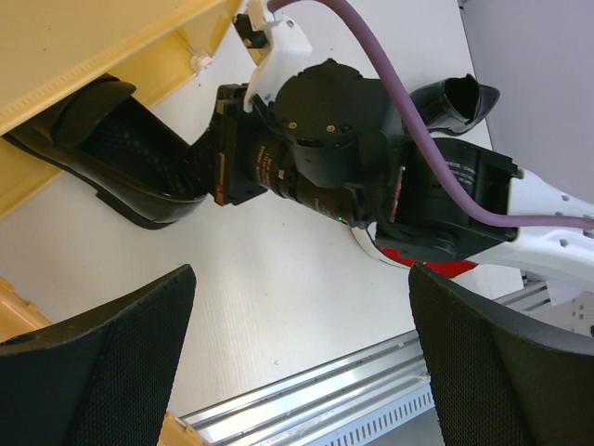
Which is at a greater distance from the camera, the spot at pixel (512, 135) or the spot at pixel (5, 205)? Answer in JSON. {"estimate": "spot at pixel (512, 135)"}
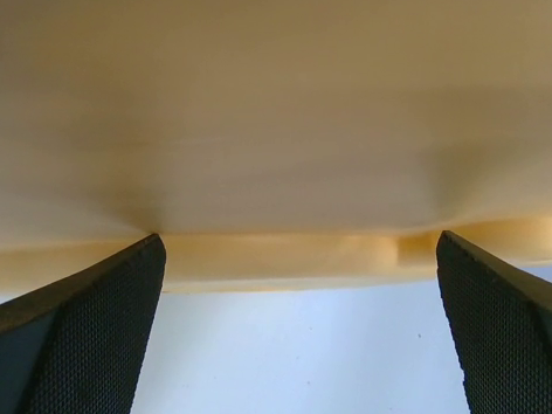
Which is at a greater distance from the camera, the spot at pixel (324, 363) or the spot at pixel (394, 330)? Answer in JSON. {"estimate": "spot at pixel (394, 330)"}
